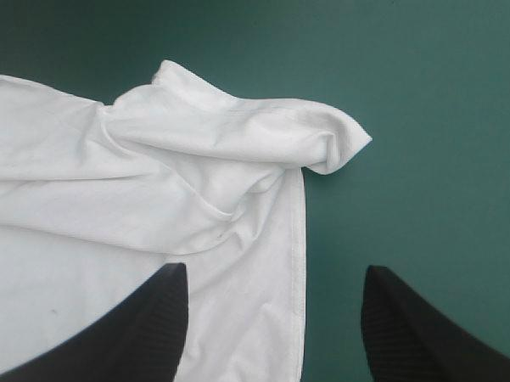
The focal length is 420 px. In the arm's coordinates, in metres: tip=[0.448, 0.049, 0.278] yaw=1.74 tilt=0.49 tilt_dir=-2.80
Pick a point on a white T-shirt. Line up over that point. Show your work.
White T-shirt: pixel (182, 171)
Where the gripper would land: (294, 258)
Offset right in the image ≈ -0.086 m
Offset up in the image ≈ 0.062 m
Image right, in the arm's axes = (cos(yaw), sin(yaw)) = (cos(1.74), sin(1.74)) = (-0.168, 0.986)
Image up, in the arm's axes = (-sin(yaw), cos(yaw)) = (-0.986, -0.168)
Move = offset right × image right + offset up × image up = -0.086 × (-0.168, 0.986) + 0.062 × (-0.986, -0.168) = (-0.047, -0.095) m
New position = tip + move = (0.448, 0.049) + (-0.047, -0.095) = (0.401, -0.046) m
Length of the move = √((-0.047)² + (-0.095)²) = 0.106 m
Already lined up (within 0.02 m)? 0.106 ≥ 0.02, so no
